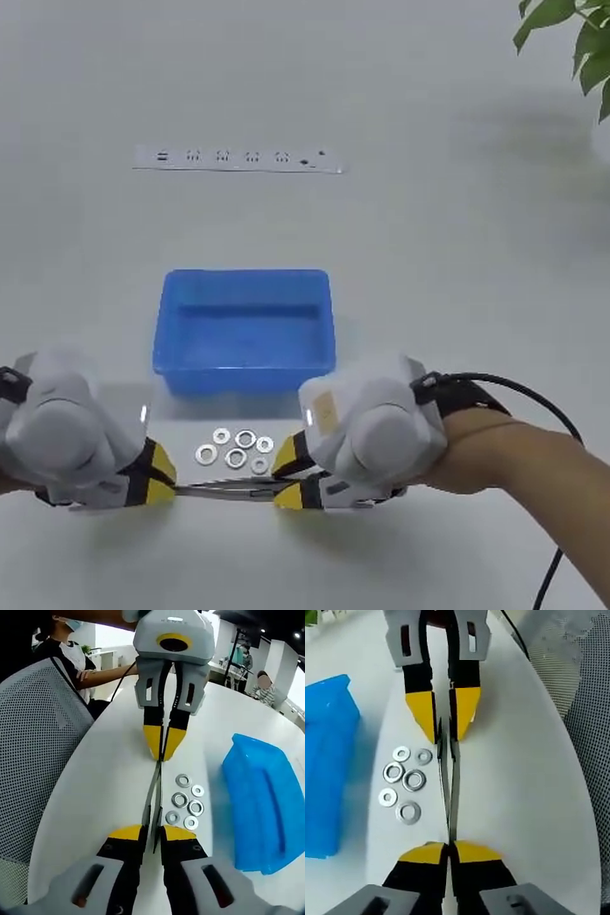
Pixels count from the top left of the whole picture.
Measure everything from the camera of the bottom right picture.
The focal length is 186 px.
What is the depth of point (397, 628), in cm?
11.0
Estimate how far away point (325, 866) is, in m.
0.11
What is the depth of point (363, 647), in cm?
28.9
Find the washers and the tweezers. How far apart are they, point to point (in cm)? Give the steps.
Washers: pixel (405, 782), depth ≈ 14.7 cm
Tweezers: pixel (455, 783), depth ≈ 14.7 cm
Gap across the image ≈ 4.0 cm
Depth gap = 14.7 - 14.7 = 0.0 cm
Straight-line distance = sqrt(gap across the image^2 + depth gap^2) = sqrt(4.0^2 + 0.0^2) = 4.0 cm
